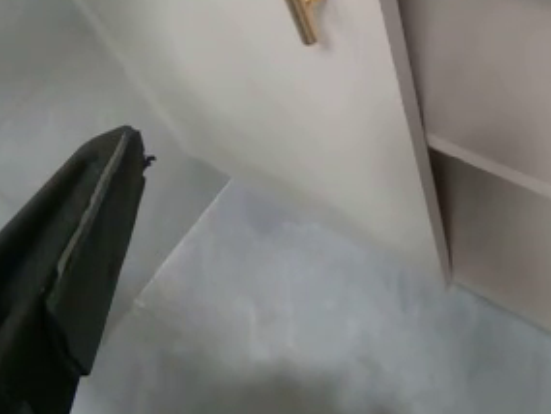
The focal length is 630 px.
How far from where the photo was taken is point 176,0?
1.822ft

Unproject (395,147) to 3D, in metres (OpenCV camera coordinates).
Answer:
(0.106, -0.052, 0.541)

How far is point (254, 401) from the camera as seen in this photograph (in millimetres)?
935

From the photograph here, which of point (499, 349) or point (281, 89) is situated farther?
point (499, 349)

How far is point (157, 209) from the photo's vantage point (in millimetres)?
999

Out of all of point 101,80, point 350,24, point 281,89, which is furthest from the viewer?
point 101,80

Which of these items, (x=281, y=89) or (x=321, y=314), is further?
(x=321, y=314)

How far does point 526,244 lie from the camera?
730 mm

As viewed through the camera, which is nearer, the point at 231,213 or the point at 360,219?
the point at 360,219

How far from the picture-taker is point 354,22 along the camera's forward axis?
416mm

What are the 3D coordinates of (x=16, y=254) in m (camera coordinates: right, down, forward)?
(-0.036, 0.006, 0.094)

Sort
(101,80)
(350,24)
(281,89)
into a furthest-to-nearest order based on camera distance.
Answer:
(101,80), (281,89), (350,24)

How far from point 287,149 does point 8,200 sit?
348 millimetres

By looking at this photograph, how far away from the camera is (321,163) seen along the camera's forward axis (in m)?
0.69

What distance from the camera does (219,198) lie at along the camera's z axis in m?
1.08

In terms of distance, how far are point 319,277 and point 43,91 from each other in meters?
0.46

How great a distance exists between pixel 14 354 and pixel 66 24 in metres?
0.73

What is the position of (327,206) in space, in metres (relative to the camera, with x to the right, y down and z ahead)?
(0.069, -0.002, 0.804)

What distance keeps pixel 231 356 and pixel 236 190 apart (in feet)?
0.89

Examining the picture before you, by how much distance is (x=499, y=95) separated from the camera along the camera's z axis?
521 mm

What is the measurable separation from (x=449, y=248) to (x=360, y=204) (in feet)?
0.45

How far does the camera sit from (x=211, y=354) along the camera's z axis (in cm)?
98.6

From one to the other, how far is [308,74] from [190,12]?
127 mm
